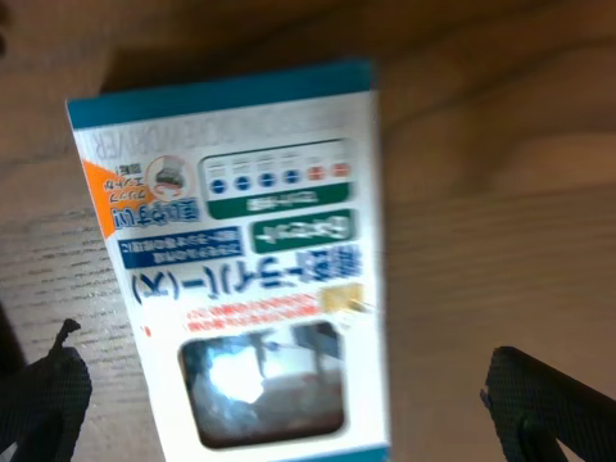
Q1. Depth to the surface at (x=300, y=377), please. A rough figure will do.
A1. Approx. 13 cm.

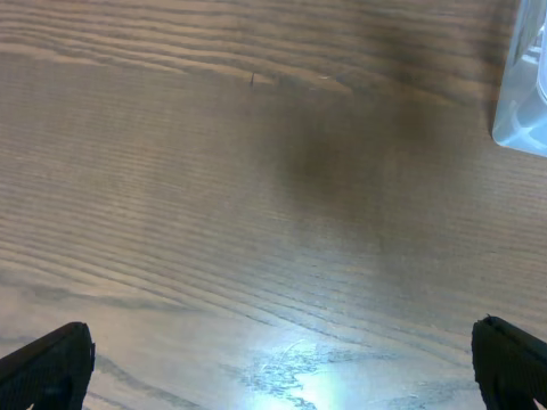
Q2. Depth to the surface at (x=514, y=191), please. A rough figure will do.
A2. Approx. 25 cm.

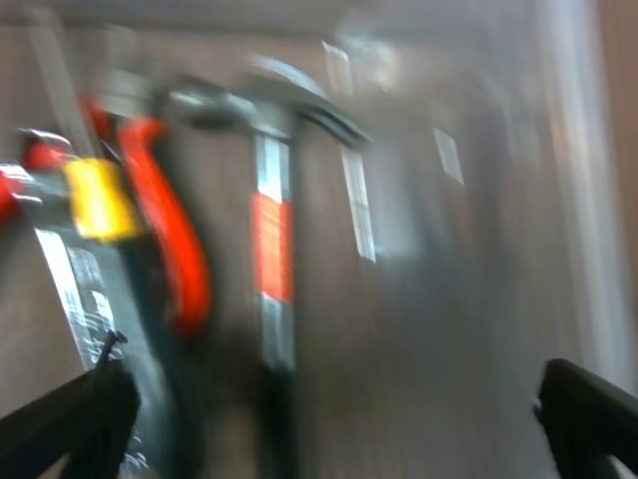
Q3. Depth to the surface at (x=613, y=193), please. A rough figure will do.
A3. Approx. 23 cm.

